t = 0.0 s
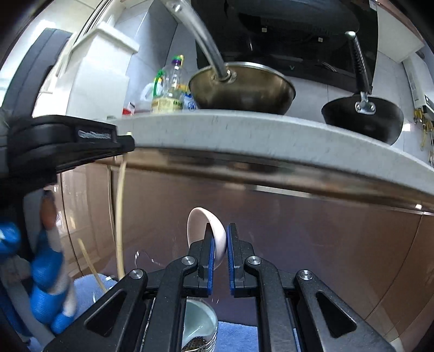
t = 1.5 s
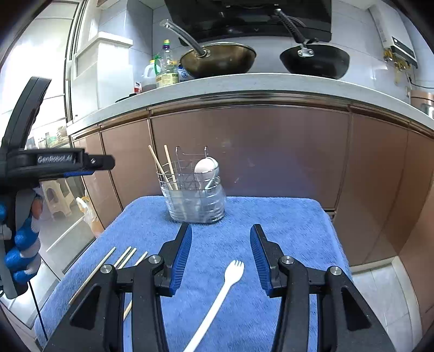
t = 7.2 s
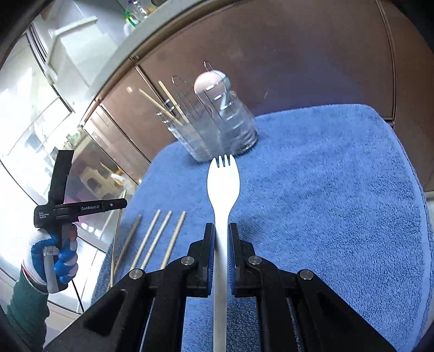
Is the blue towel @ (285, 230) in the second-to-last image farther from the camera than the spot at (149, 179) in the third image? no
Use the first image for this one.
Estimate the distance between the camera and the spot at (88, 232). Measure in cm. 28.9 centimetres
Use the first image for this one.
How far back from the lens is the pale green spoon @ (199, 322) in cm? 12.7 centimetres
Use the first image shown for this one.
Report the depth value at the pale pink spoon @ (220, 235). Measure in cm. 10.8 centimetres
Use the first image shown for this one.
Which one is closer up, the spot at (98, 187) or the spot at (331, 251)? the spot at (331, 251)
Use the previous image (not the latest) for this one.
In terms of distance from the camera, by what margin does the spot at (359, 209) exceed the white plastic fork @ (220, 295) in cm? 20.1 centimetres
